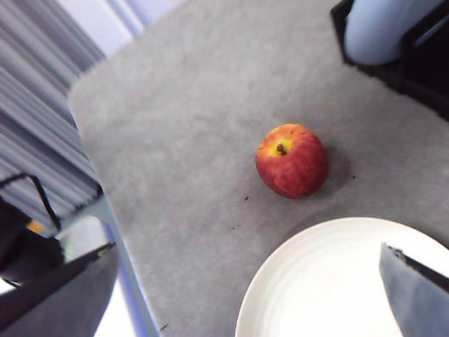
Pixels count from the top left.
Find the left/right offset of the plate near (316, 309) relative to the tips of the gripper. 5.1 centimeters to the right
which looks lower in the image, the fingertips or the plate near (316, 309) the plate near (316, 309)
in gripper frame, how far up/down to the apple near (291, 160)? 4.0 centimeters down
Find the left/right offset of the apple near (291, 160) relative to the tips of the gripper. 3.2 centimeters to the right
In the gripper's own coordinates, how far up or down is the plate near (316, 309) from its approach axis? 15.6 centimeters down
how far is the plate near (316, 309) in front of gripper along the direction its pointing approximately 15.7 centimeters
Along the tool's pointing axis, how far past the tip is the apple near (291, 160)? approximately 22.6 centimeters
